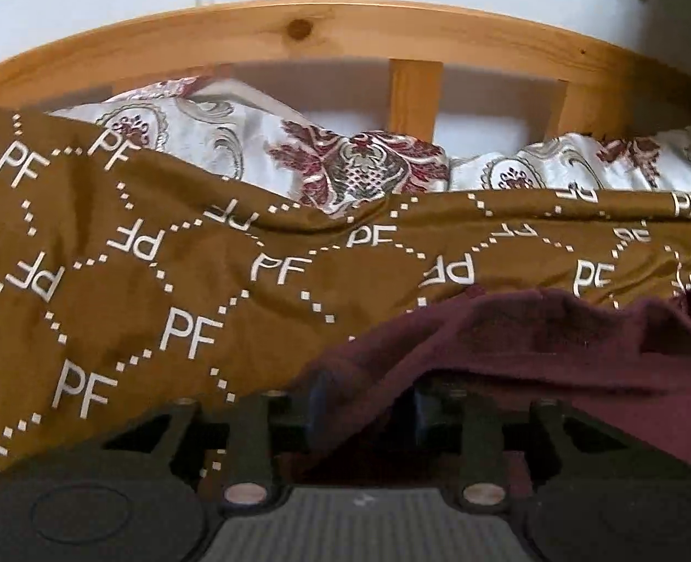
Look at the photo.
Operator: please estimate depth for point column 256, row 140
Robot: about 30.6 centimeters
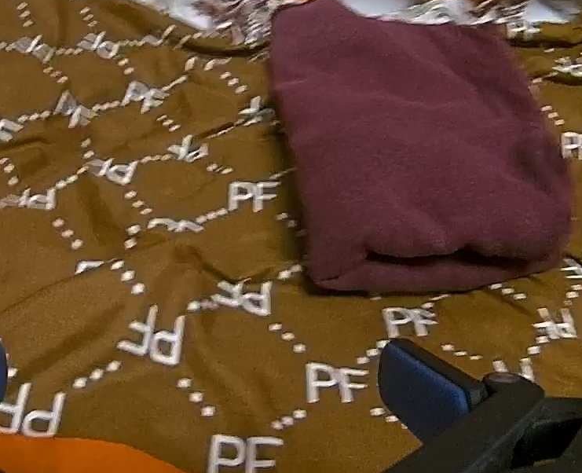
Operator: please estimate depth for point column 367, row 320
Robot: about 32.9 centimeters
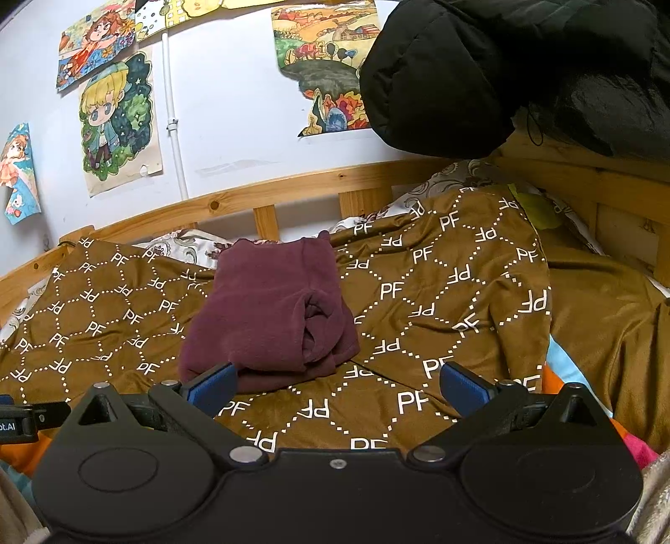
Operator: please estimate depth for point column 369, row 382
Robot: about 31.4 centimeters
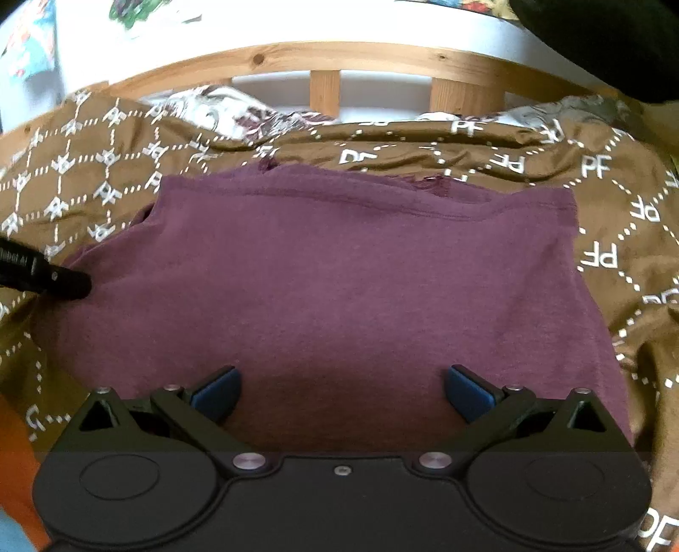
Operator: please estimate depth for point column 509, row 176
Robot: about 25.8 centimeters
